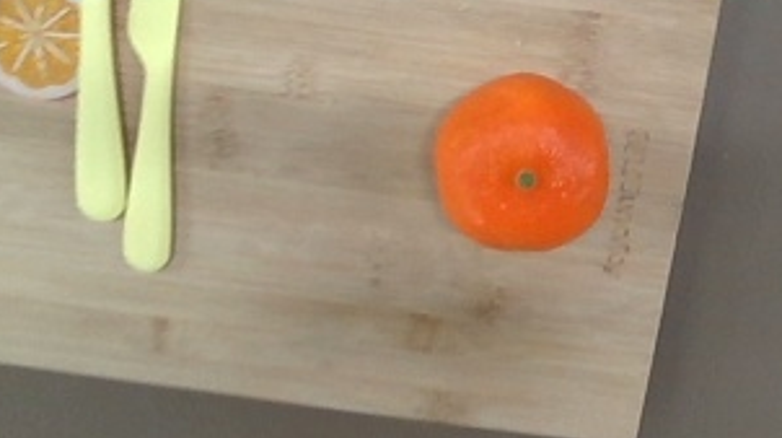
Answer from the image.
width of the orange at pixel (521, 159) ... 3 inches
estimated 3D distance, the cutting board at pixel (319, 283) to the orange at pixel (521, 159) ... 5 inches
